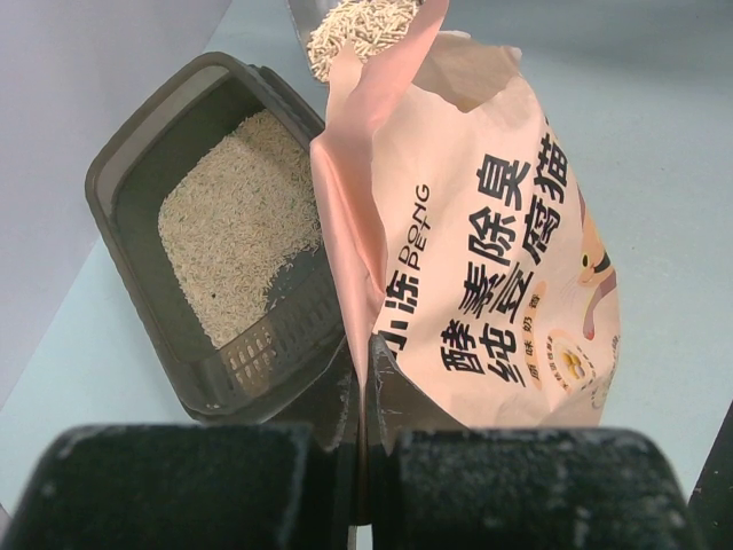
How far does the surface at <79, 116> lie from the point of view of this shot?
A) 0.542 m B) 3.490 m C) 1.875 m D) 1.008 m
A
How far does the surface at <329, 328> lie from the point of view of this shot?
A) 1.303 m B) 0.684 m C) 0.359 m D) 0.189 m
C
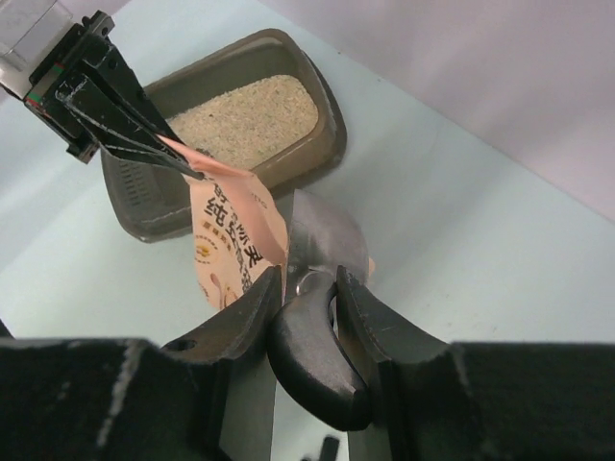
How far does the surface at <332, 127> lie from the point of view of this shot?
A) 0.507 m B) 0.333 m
A
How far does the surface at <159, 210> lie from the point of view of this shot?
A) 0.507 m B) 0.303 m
A
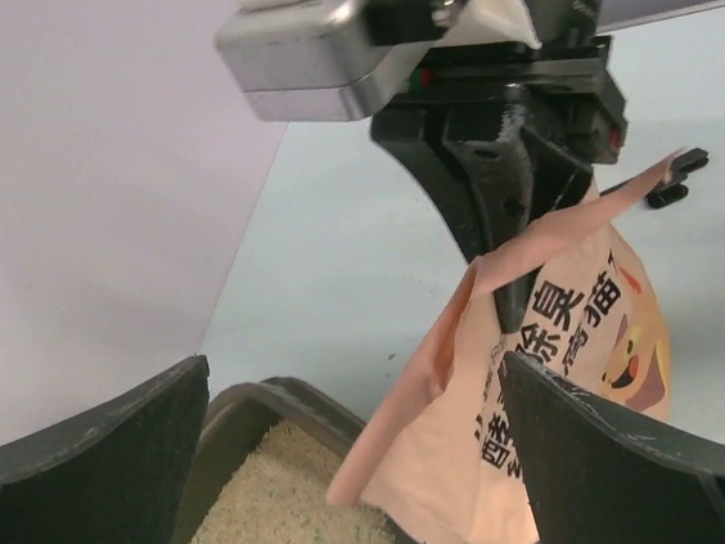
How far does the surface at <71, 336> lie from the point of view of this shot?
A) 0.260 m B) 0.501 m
B
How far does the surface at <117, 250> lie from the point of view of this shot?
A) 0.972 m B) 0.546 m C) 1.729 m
B
